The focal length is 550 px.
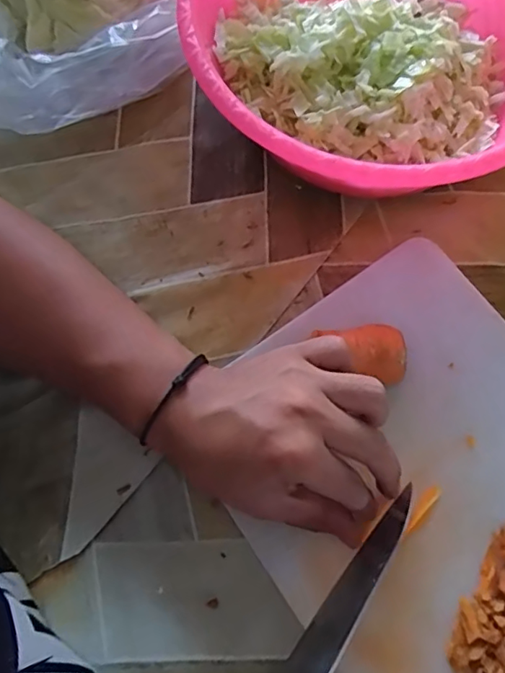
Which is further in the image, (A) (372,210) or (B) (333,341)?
(A) (372,210)

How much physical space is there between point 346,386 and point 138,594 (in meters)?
0.159

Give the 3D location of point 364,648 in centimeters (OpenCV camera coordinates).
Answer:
(5.8, 15.6, 29.4)

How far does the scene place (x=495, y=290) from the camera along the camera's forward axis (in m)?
0.345

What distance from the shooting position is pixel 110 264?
354mm

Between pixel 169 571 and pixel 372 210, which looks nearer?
pixel 169 571

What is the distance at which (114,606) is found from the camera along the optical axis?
31.0cm

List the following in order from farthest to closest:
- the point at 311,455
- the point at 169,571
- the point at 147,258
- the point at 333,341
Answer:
the point at 147,258 → the point at 169,571 → the point at 333,341 → the point at 311,455

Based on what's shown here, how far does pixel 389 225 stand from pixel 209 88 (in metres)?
0.148

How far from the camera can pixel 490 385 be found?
1.067 ft

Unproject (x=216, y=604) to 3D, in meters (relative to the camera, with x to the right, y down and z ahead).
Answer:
(-0.017, 0.139, 0.308)

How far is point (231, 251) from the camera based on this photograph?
1.175 ft

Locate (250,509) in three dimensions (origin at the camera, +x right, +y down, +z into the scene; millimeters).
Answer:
(0, 84, 285)

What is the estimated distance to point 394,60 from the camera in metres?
0.315

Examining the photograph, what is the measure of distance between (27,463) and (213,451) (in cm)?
12.5

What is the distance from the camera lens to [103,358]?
0.938 ft

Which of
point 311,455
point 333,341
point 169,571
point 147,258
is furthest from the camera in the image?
point 147,258

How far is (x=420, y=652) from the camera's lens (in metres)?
0.291

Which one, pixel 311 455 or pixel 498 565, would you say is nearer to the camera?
pixel 311 455

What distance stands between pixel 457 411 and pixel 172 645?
0.199 m

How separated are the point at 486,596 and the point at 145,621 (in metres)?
0.178

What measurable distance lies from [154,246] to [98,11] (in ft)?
0.508

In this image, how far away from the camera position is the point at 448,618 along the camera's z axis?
29.4cm
